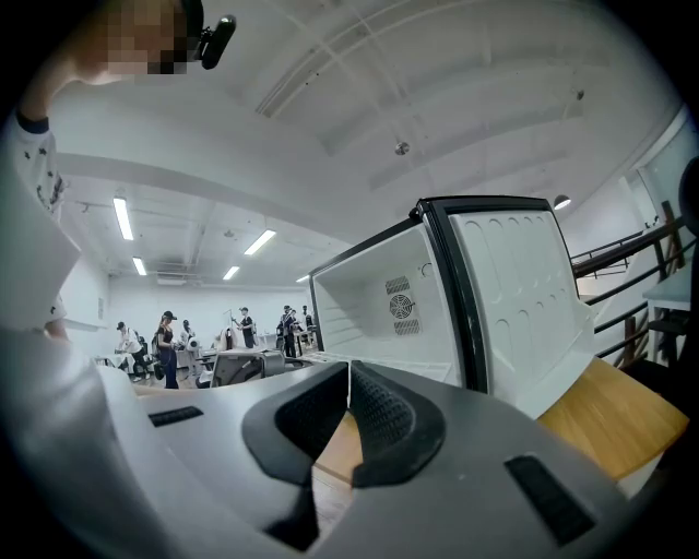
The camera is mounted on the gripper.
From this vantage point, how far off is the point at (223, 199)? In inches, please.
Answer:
Roughly 43.1 in from the viewpoint.
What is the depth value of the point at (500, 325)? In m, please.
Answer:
The camera is 0.214 m from the point at (500, 325).
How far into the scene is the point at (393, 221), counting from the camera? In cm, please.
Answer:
Estimated at 387.1 cm.
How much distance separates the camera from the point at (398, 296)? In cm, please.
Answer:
Roughly 55.1 cm from the viewpoint.
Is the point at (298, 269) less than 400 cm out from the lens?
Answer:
No.
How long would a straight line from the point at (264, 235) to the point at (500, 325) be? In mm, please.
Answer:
It's about 3585 mm.
